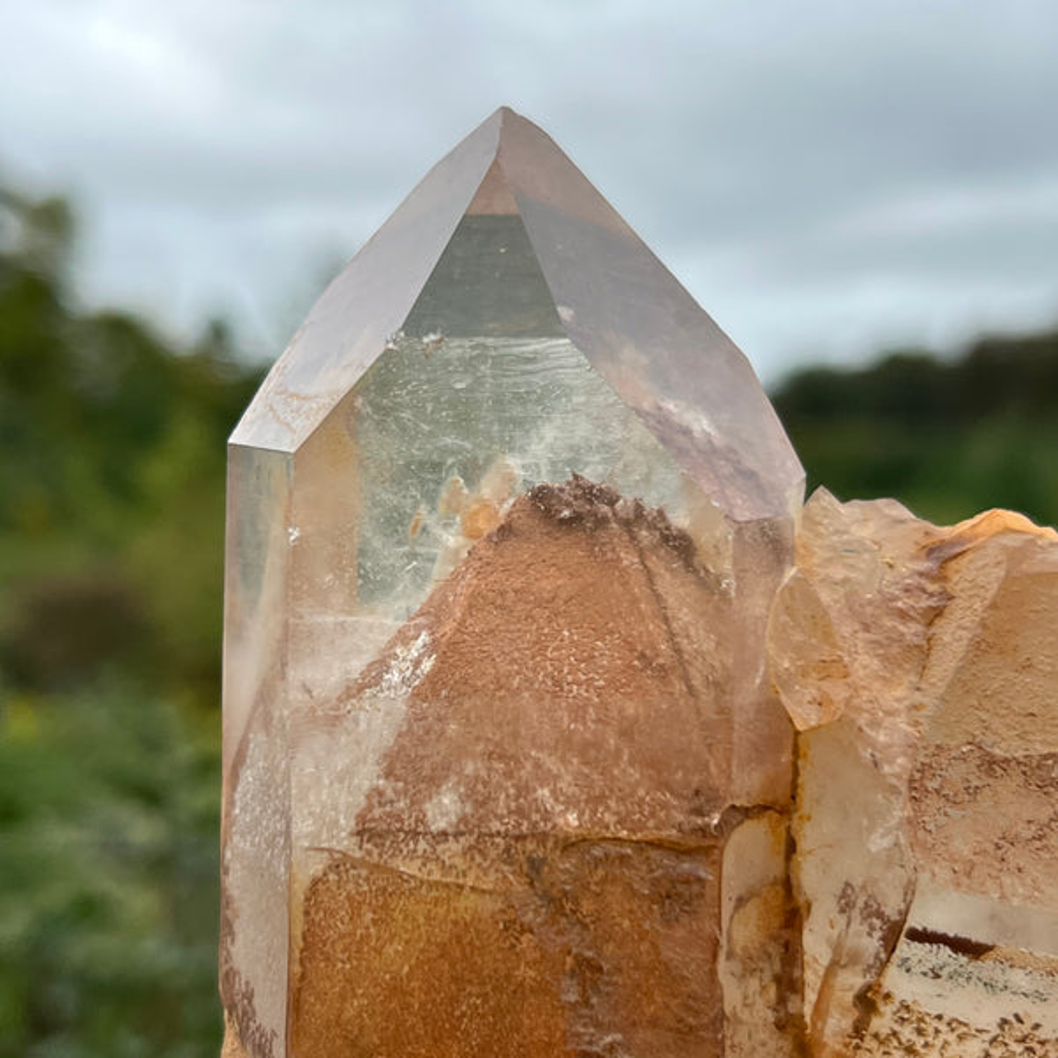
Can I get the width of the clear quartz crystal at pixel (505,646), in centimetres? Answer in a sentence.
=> The real-world width of the clear quartz crystal at pixel (505,646) is close to 3.2 cm.
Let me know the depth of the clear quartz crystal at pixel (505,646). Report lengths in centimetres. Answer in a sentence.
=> The camera depth at the clear quartz crystal at pixel (505,646) is 12.0 cm.
